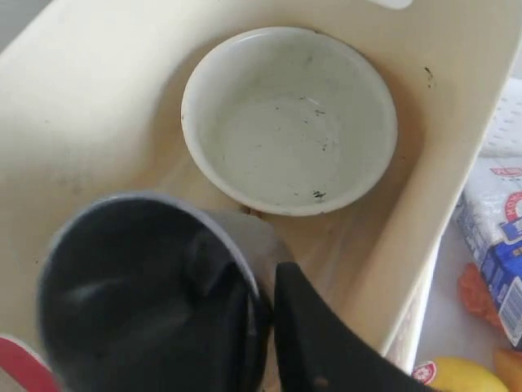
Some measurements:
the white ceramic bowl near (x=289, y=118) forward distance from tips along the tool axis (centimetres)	18.7
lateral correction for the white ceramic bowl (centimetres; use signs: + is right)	2.3
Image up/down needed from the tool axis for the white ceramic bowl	up
